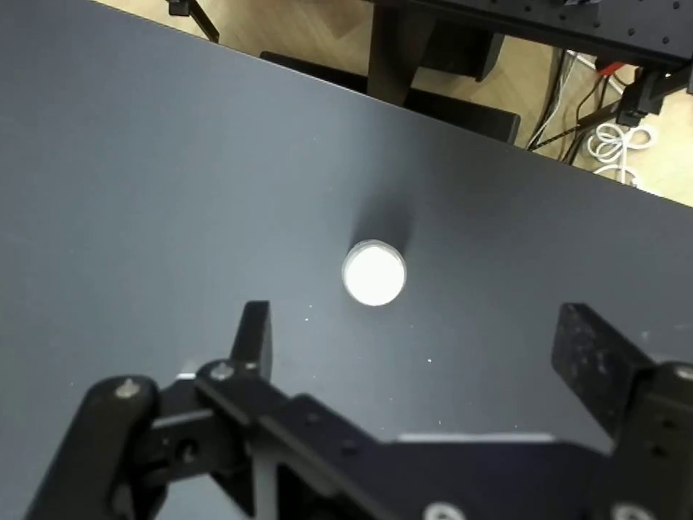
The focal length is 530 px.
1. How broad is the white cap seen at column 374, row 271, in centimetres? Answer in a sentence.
From the image, the width of the white cap seen at column 374, row 271 is estimated at 4.7 cm.
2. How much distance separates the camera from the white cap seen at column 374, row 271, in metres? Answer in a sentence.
Relative to the camera, the white cap seen at column 374, row 271 sits at a depth of 0.387 m.
